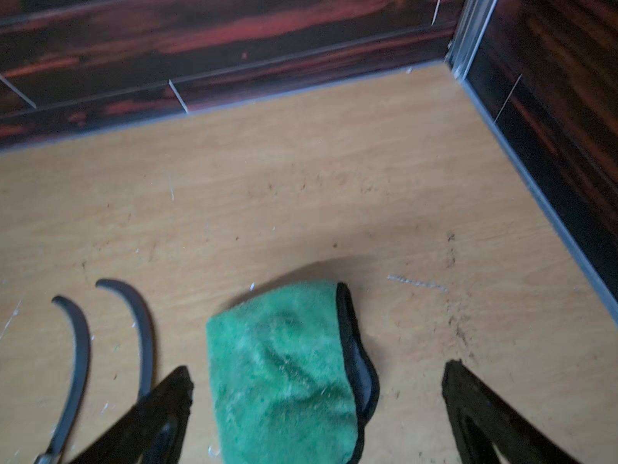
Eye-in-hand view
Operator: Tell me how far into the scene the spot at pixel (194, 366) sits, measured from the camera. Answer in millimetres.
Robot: It's roughly 276 mm from the lens.
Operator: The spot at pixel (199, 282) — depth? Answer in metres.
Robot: Approximately 0.317 m.
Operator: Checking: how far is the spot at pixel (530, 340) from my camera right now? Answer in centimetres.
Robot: I'd estimate 25.1 cm.
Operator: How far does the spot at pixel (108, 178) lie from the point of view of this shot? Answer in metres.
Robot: It's about 0.415 m away.
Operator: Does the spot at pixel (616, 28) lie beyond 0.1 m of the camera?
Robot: yes
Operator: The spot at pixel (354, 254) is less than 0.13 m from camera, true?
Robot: no
